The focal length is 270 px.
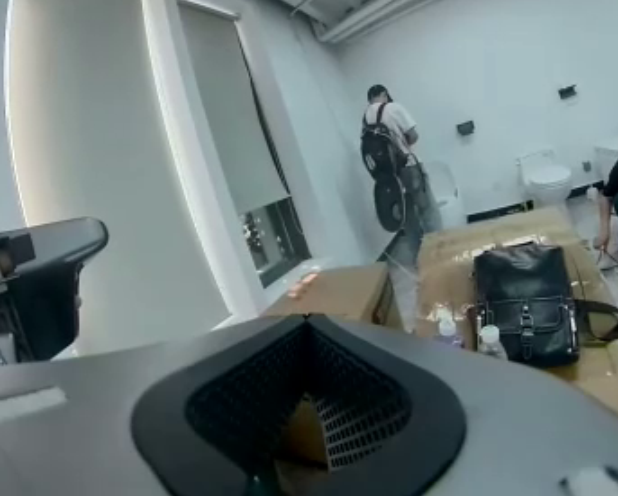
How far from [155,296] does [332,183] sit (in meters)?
1.495

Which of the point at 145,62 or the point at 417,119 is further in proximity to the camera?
the point at 417,119

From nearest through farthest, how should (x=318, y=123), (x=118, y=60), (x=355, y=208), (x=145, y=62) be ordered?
1. (x=118, y=60)
2. (x=145, y=62)
3. (x=318, y=123)
4. (x=355, y=208)

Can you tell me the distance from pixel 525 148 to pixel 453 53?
3.905ft

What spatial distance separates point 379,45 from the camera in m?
2.374

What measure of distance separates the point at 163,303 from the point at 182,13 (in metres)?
1.785

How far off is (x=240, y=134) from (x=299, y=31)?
1371 mm

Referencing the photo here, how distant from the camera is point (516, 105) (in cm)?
196.8

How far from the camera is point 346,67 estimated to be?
2.653 metres

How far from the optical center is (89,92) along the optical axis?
35.65 inches

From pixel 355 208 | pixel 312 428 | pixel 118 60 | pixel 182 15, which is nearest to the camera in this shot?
pixel 312 428

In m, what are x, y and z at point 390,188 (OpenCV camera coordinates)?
(0.629, -0.445, 2.017)

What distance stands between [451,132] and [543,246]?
2325mm

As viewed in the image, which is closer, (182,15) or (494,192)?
(182,15)

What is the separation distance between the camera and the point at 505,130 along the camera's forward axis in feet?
6.964

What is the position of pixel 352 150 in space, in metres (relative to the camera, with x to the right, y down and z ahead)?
(0.424, -0.931, 2.493)

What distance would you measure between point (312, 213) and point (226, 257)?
0.822 metres

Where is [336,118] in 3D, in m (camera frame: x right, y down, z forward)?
(0.256, -1.200, 2.331)

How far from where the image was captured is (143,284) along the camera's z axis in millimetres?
1132

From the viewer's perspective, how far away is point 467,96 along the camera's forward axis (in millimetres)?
2170

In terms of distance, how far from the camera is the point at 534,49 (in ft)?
5.375

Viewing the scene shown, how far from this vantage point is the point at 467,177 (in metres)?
2.501

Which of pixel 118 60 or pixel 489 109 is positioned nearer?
pixel 118 60
